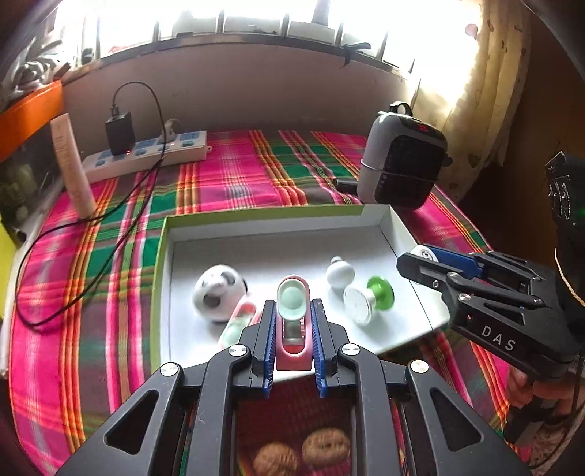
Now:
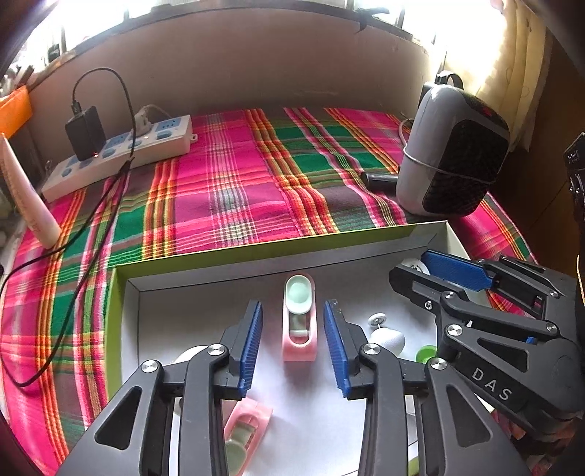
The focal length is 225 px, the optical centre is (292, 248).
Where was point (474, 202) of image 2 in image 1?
[421, 197]
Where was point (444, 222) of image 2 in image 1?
[388, 206]
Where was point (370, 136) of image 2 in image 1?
[345, 153]
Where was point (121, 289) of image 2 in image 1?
[167, 235]
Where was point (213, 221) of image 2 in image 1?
[228, 204]
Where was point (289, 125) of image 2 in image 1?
[281, 144]
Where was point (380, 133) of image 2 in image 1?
[354, 151]
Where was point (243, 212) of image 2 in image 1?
[248, 199]
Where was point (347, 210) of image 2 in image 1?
[319, 201]
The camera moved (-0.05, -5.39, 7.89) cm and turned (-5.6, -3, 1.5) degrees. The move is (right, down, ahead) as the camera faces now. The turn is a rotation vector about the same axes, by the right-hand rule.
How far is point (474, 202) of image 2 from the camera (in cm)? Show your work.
Same point in image 1: (421, 197)
Lens distortion: too large to triangulate
Depth by eye ≈ 17.5 cm
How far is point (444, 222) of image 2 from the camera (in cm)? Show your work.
Same point in image 1: (388, 206)
Lens distortion: too large to triangulate
Depth by eye ≈ 15.1 cm
